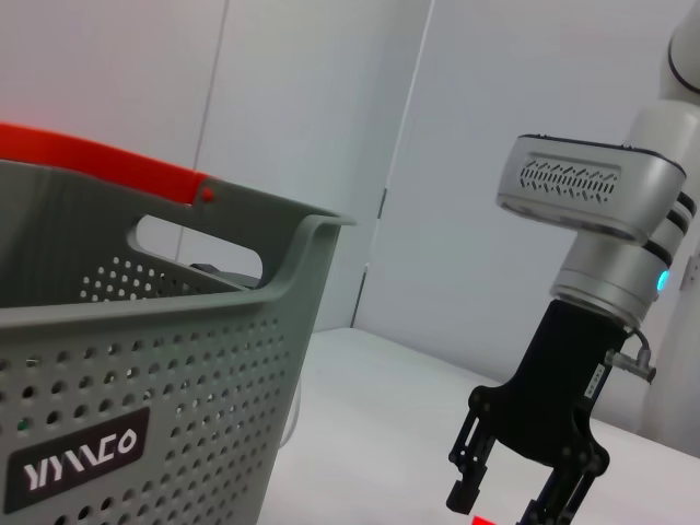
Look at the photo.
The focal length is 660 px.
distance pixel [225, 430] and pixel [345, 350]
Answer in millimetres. 535 mm.
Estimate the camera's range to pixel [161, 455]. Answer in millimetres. 268 mm.
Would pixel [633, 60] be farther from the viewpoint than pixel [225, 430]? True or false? True.
